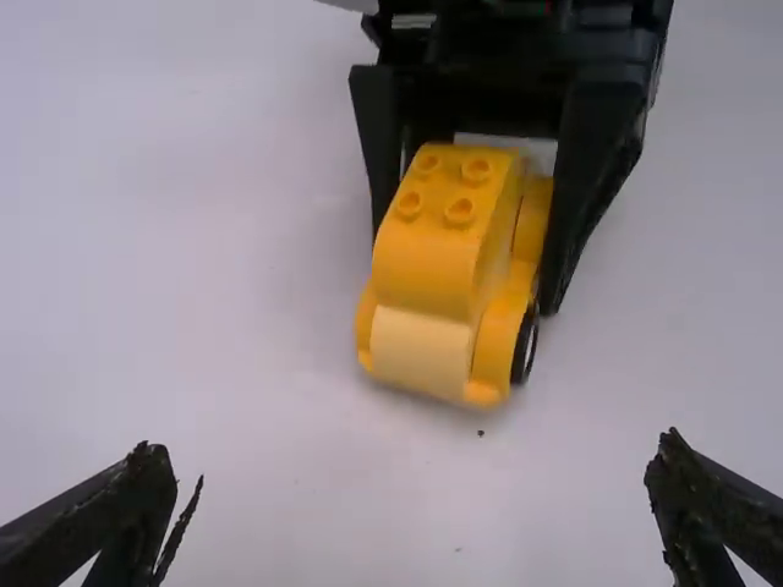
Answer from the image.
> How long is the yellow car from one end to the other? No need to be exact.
8 centimetres
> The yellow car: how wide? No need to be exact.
5 centimetres
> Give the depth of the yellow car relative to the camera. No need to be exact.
14 centimetres
